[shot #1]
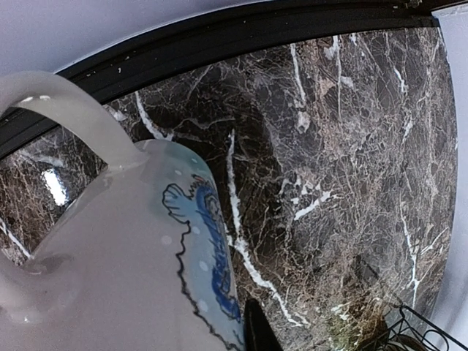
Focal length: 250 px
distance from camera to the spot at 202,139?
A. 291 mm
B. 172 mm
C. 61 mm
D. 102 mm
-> B
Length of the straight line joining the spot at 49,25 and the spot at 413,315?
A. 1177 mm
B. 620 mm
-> B
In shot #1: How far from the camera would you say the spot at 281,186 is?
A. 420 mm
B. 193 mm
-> B
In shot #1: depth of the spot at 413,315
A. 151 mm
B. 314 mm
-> B
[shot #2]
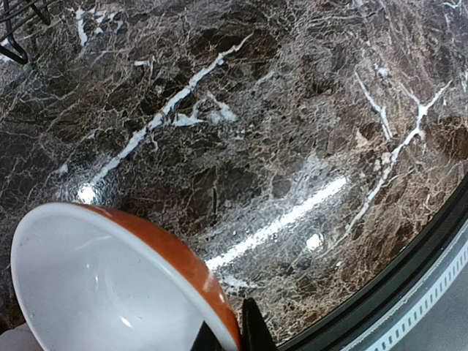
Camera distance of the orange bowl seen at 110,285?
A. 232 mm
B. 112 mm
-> B
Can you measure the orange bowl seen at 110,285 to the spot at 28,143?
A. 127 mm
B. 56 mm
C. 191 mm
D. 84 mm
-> A
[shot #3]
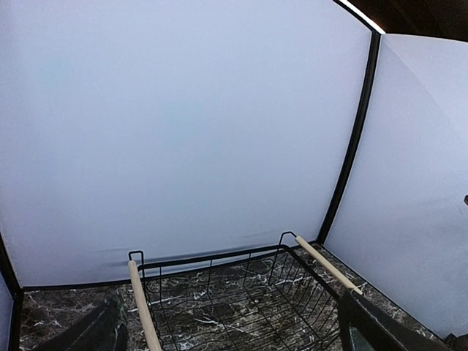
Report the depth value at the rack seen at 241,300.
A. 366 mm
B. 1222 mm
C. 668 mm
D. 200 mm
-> C
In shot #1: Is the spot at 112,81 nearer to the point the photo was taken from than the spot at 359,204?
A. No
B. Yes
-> B
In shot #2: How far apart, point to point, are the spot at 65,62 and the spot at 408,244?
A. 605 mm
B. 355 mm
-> B
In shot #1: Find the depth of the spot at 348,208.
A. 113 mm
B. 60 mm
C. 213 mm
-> C
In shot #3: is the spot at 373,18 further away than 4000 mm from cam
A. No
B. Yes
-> A
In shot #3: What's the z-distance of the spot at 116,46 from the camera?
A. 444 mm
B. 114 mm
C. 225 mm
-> A
